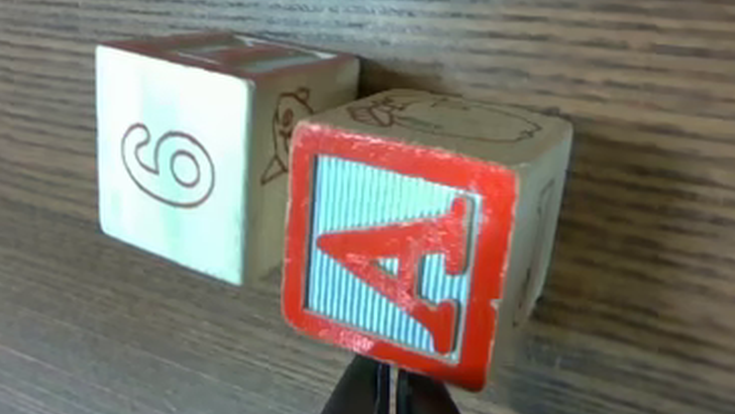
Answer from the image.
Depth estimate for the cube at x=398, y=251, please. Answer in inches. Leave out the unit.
3
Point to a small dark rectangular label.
not in view
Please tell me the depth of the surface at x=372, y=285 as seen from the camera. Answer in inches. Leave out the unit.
3
